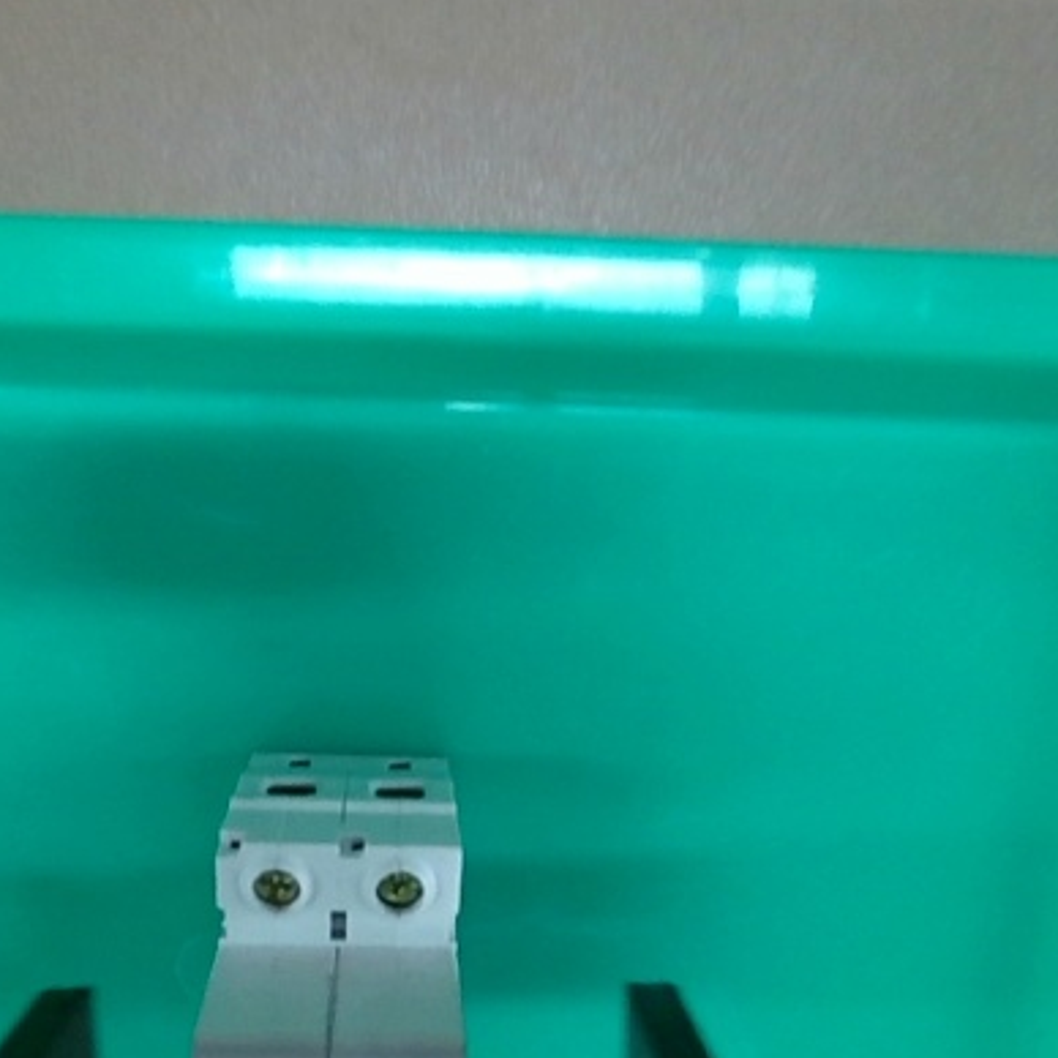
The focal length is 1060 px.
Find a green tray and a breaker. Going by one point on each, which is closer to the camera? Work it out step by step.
Green tray: pixel (824, 601), depth: about 18.8 cm
Breaker: pixel (328, 1045), depth: about 13.7 cm
Comparison: 13.7 < 18.8
Answer: breaker
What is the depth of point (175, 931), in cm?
20.1
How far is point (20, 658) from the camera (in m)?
0.186
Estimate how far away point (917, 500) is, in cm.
18.4
